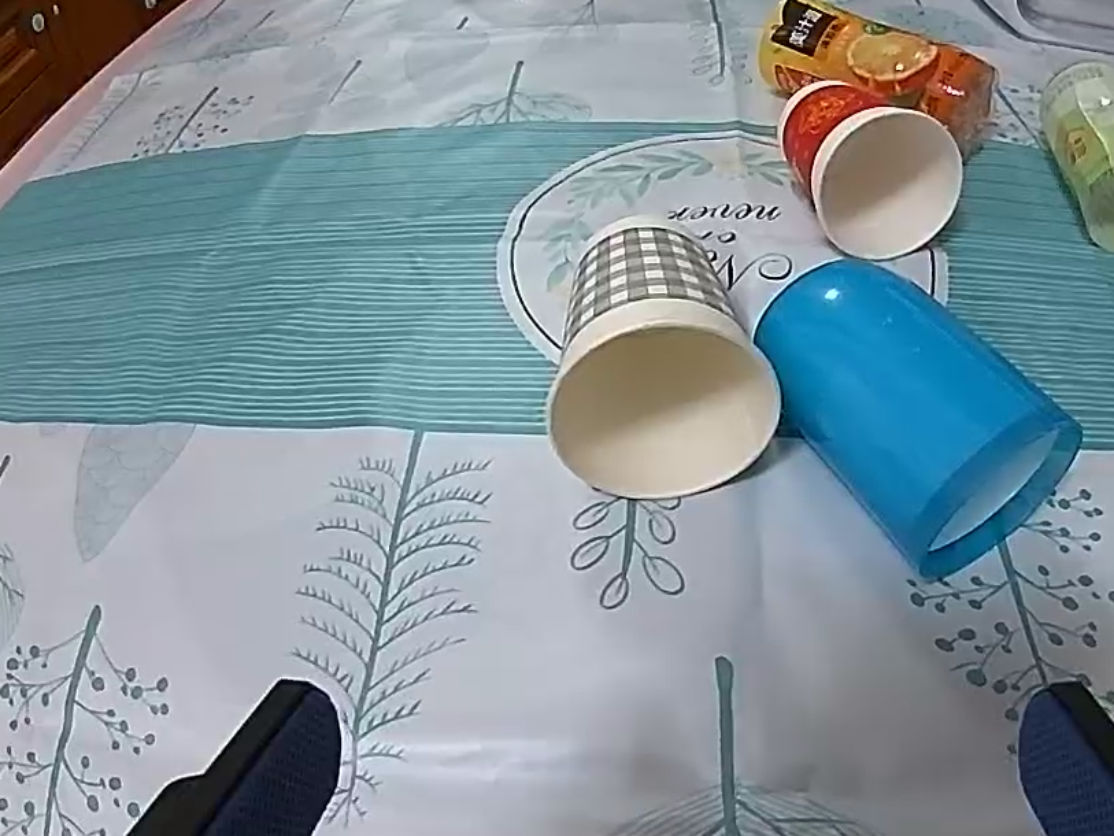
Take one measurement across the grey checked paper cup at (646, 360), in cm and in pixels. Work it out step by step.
True span: about 6.8 cm
Opposite edges: (557, 344), (777, 384)
Span in pixels = sqrt((777 - 557)^2 + (384 - 344)^2) = 224 px
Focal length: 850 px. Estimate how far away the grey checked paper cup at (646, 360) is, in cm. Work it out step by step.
Depth = focal length * true span / span in pixels = 850 * 6.8 / 224 = 25.8 cm
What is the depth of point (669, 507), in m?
0.285
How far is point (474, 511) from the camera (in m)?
0.284
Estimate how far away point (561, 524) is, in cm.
28.0
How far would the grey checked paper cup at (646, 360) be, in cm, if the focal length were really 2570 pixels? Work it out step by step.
Depth = focal length * true span / span in pixels = 2570 * 6.8 / 224 = 78.0 cm
